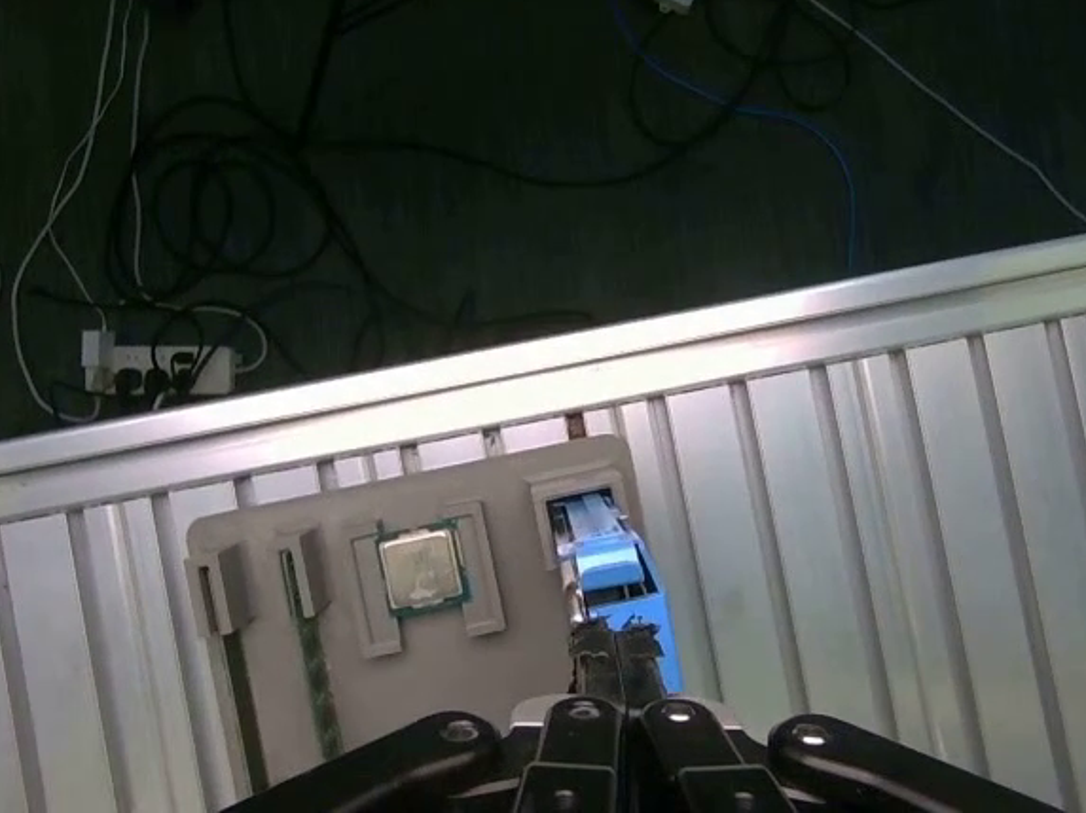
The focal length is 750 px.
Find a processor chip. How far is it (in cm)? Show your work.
Position in the image: (421, 561)
Edges: (415, 532), (429, 608)
Apparent size = √((429 - 415)² + (608 - 532)²) = 77 px
Actual size ≈ 3.5 cm
Depth = focal length · actual size / apparent size = 750 · 3.5 / 77 = 34.1 cm
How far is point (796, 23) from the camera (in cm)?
121.1
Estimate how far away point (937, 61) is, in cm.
121.8
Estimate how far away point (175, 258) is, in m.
1.18
